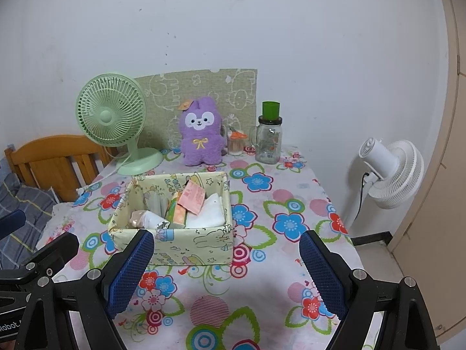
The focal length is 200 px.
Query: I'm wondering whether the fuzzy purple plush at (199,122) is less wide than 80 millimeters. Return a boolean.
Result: false
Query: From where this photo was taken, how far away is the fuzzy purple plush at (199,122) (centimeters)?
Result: 59.5 centimeters
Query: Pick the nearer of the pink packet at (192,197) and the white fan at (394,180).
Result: the pink packet
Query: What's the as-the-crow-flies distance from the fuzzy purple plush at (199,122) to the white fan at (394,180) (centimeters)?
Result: 71.4 centimeters
